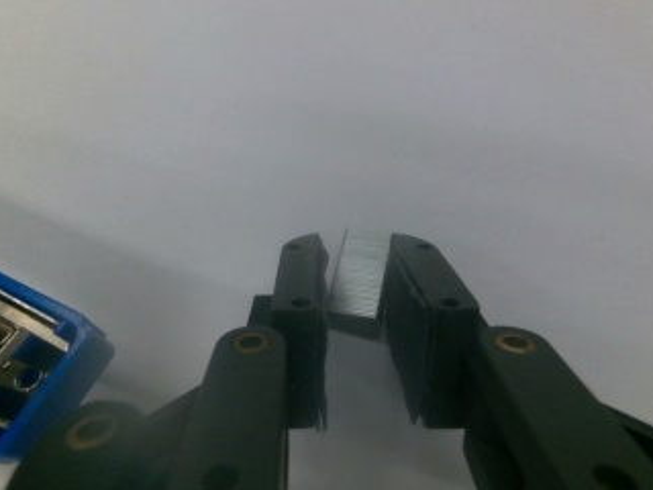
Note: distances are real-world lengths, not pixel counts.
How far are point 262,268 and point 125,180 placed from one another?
54 millimetres

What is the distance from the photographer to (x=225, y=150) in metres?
0.140

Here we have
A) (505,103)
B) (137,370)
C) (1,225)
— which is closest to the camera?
(137,370)

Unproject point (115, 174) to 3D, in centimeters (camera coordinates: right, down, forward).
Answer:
(-6.6, -2.2, 13.6)

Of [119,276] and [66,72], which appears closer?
[119,276]

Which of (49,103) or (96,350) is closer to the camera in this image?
(96,350)

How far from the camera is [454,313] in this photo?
0.071 metres

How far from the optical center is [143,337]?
11.0cm

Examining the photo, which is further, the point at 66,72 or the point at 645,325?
the point at 66,72

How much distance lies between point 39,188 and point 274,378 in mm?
115

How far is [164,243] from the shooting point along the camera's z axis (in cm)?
12.3

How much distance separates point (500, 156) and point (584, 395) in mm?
95

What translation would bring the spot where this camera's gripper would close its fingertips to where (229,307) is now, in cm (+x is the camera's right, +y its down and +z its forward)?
(-3.1, 1.0, 0.1)

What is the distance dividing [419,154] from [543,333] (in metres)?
0.063

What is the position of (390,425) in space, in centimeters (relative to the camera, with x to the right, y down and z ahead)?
(1.4, 4.0, 9.9)

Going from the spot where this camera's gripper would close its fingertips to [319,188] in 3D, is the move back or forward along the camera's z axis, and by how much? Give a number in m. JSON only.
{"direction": "forward", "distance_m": 0.020}

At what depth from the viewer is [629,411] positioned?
0.100 m

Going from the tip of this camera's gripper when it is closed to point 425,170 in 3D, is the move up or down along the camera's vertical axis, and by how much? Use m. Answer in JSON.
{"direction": "up", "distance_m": 0.029}

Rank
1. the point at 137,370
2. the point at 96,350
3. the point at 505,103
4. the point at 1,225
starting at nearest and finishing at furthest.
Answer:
the point at 96,350 → the point at 137,370 → the point at 1,225 → the point at 505,103

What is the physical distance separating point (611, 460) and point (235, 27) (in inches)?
6.98

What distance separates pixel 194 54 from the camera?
0.164 m

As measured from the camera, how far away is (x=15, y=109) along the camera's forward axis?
0.151 metres

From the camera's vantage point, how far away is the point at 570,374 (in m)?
0.062

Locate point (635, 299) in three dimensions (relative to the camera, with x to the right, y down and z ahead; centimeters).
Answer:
(7.8, 1.4, 11.4)

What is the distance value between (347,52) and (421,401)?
0.434 ft

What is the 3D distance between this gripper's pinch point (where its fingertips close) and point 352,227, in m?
0.017

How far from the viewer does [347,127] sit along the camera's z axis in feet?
0.474
